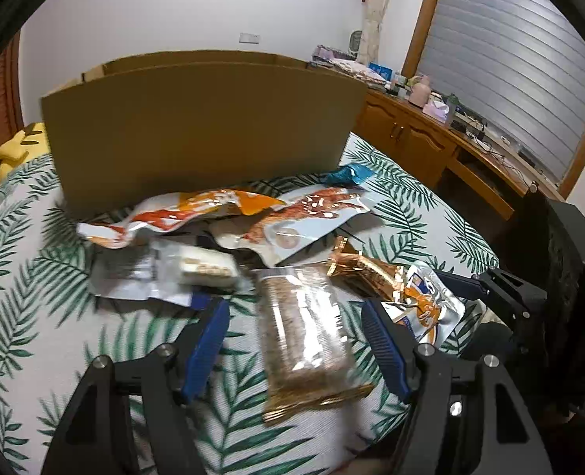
(1) How much more distant than the surface at [103, 234] is the surface at [372, 79]?
Solution: roughly 50.5 inches
(2) Estimate the distance between the camera and the surface at [473, 165].
Solution: roughly 38.8 inches
(3) Do you think the surface at [105, 169] or the surface at [290, 166] is closer to the camera?
Solution: the surface at [105, 169]
(4) depth check: the surface at [168, 387] beyond the surface at [305, 351]? True or false?
Solution: false
(5) I'd like to know the distance between the surface at [105, 169] and the surface at [168, 387].
Solution: roughly 7.0 inches
